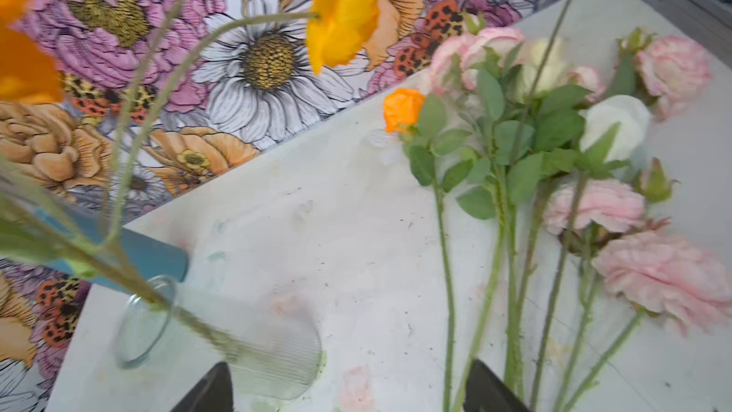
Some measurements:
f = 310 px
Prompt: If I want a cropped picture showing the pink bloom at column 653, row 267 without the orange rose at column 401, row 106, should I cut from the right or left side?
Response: left

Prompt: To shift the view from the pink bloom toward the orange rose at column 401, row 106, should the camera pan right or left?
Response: left

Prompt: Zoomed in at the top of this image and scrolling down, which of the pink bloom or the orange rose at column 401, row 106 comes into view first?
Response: the orange rose

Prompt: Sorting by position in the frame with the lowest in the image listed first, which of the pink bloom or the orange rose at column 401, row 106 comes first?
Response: the pink bloom

